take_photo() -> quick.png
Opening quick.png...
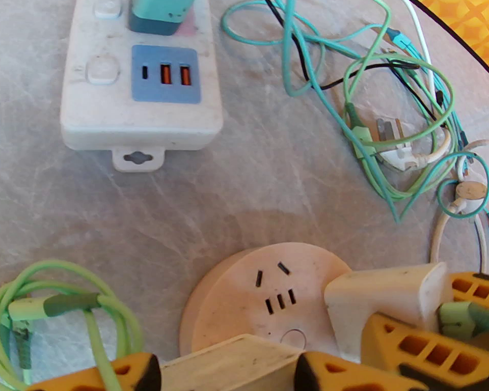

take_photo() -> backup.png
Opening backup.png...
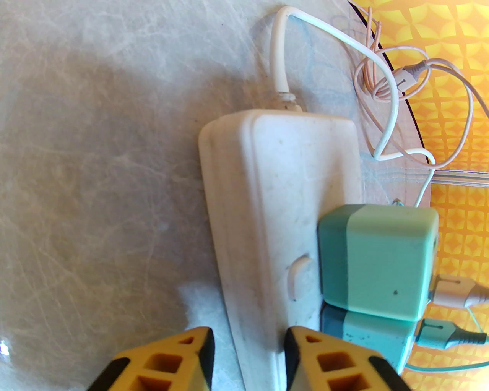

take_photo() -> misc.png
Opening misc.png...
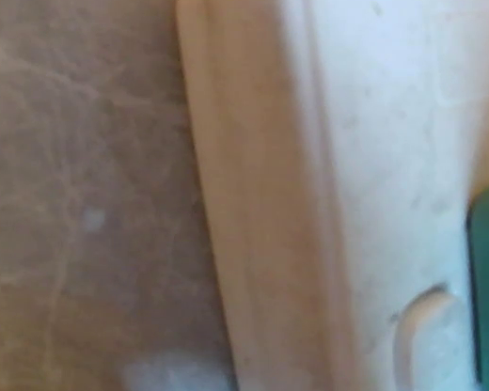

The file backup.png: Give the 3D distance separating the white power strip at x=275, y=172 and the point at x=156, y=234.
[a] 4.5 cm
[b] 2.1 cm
a
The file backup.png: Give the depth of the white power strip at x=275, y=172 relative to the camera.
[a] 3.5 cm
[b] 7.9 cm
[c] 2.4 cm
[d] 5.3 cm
b
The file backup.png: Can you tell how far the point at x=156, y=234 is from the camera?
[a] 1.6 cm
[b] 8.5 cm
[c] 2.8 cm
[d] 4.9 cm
b
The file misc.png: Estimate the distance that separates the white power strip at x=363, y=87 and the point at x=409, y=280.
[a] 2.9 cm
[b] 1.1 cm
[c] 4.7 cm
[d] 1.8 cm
a
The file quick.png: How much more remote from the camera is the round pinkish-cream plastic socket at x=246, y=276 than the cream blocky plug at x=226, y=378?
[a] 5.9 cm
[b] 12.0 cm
a
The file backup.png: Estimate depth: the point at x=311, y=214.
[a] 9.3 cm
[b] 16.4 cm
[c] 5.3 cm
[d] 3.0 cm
a
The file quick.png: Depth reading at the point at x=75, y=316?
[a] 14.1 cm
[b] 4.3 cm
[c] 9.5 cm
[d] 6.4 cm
a
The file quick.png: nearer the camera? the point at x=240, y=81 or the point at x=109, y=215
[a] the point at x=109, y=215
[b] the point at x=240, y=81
a
